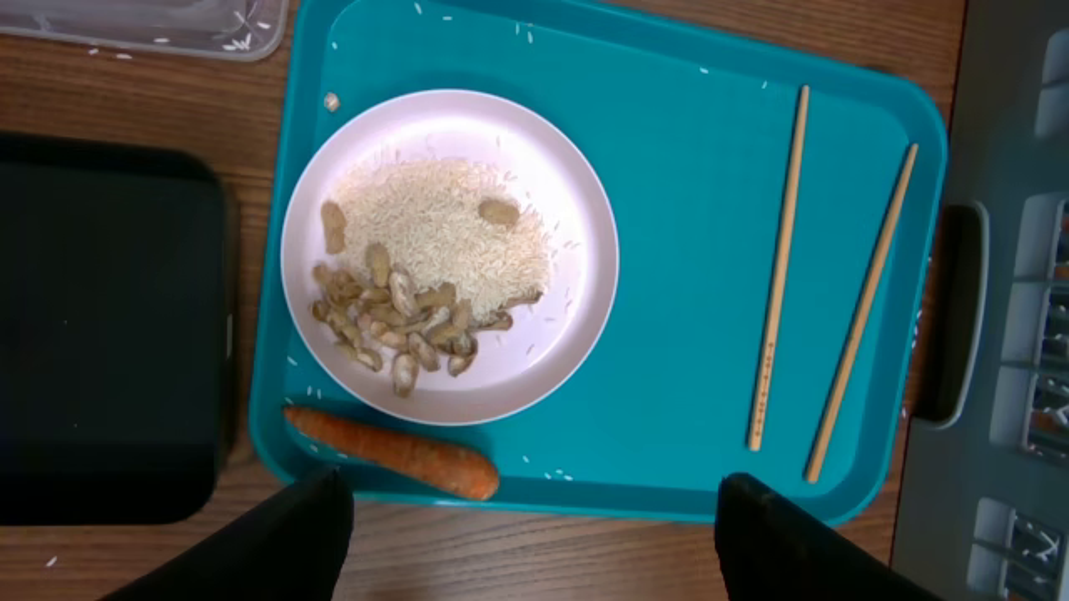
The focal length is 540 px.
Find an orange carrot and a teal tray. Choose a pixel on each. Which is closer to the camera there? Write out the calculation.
Orange carrot: pixel (446, 466), depth ~ 30.3 cm
Teal tray: pixel (665, 94), depth ~ 33.5 cm
Depths: 30.3 < 33.5
Closer: orange carrot
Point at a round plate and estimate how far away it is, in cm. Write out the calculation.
Pixel: (443, 124)
Edges: (330, 138), (569, 377)
Span in the image = sqrt((569 - 330)**2 + (377 - 138)**2) = 338 px
Physical span ~ 18.7 cm
Depth = focal length * physical span / span in the image = 540 * 18.7 / 338 = 29.9 cm
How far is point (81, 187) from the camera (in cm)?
28.4
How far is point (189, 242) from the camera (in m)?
0.295
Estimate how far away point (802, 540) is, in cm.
6.8
